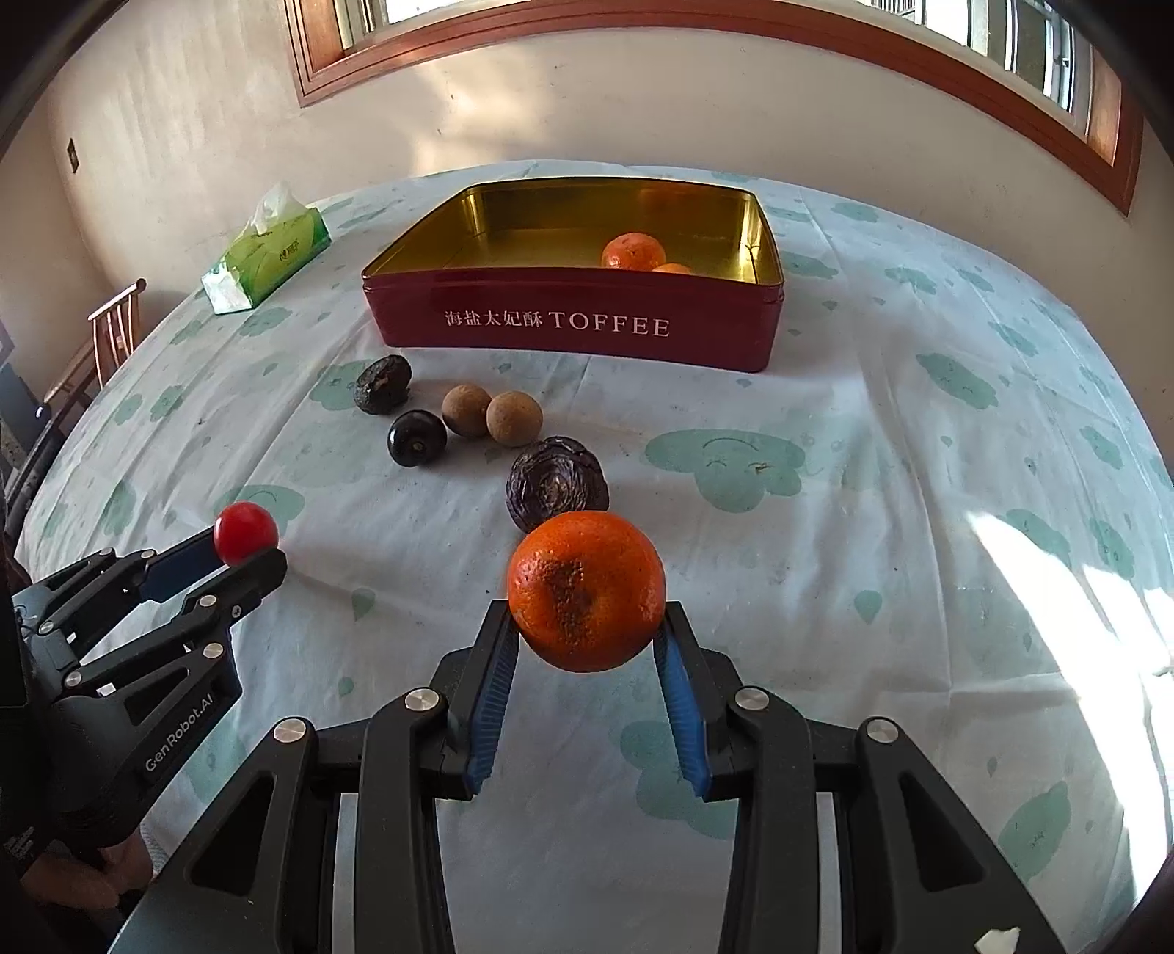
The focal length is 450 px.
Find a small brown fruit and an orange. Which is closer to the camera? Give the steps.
Small brown fruit: pixel (515, 415), depth ≈ 18.0 cm
Orange: pixel (585, 581), depth ≈ 10.2 cm
Depths: 10.2 < 18.0
Closer to the camera: orange
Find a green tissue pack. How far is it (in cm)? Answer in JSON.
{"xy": [283, 233], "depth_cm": 33.5}
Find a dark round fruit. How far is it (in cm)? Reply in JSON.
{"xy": [417, 439], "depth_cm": 18.3}
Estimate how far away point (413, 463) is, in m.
0.188
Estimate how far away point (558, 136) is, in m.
0.548
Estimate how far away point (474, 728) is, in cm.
7.1
